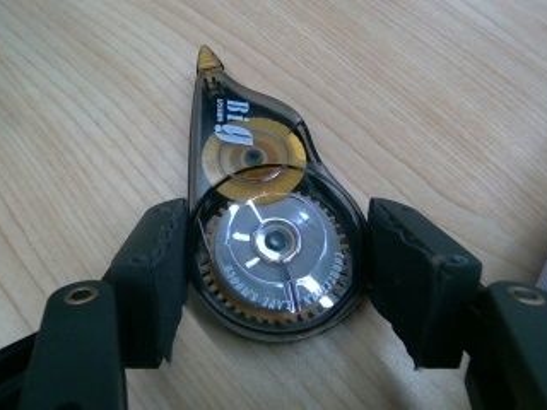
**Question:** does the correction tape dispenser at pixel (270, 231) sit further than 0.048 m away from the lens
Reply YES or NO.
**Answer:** YES.

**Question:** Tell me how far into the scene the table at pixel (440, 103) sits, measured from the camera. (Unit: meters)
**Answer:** It's roughly 0.141 m from the lens.

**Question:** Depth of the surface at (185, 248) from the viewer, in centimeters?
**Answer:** 8.7 cm.

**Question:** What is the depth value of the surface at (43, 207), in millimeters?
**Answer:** 113 mm or so.

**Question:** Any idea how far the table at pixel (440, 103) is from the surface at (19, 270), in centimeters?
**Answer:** They're about 15.2 cm apart.

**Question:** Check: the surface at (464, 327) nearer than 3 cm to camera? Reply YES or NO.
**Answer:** NO.

